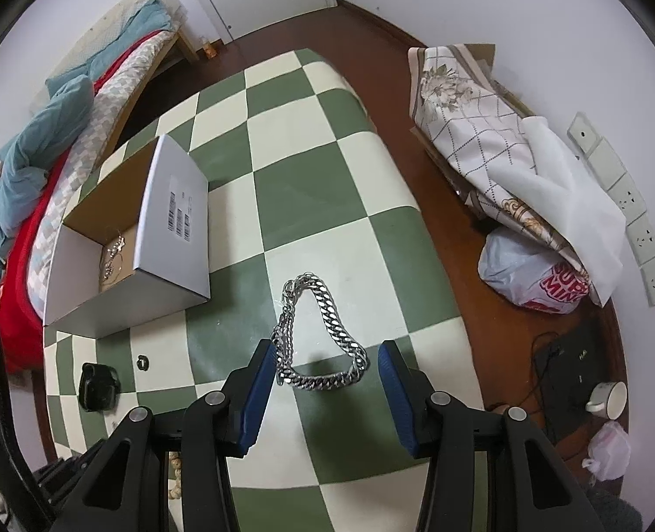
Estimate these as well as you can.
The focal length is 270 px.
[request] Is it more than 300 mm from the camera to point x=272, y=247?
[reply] no
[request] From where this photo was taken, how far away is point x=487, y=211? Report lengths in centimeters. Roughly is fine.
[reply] 46 cm
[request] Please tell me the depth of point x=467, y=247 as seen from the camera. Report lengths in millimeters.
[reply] 595 mm
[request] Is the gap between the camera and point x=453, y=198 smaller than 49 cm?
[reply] no
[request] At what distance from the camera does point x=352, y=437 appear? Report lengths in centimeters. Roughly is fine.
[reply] 13 cm
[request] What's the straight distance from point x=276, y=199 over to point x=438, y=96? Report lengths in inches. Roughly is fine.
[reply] 20 in
